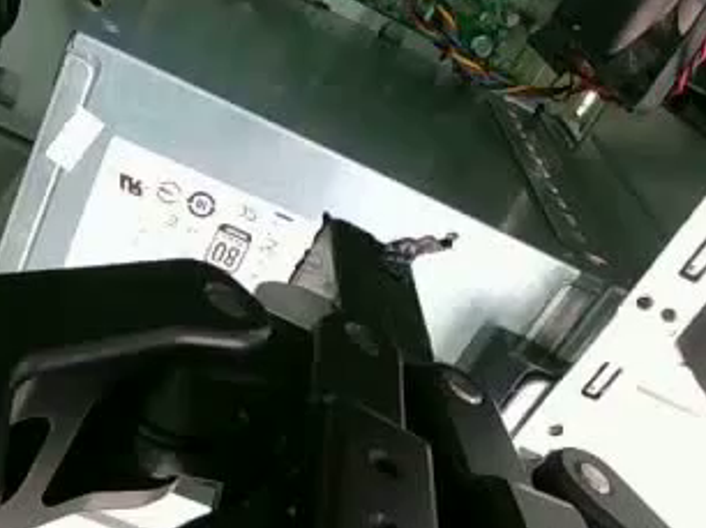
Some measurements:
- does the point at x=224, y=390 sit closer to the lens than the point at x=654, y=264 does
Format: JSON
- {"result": true}
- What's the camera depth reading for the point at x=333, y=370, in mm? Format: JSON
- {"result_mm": 110}
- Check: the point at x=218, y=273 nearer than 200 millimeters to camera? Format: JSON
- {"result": true}
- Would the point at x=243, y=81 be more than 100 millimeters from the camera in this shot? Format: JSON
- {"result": true}
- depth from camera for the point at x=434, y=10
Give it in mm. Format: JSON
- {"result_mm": 337}
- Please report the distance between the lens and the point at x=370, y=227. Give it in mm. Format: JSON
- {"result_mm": 221}
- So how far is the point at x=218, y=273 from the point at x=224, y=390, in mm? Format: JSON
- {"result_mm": 18}
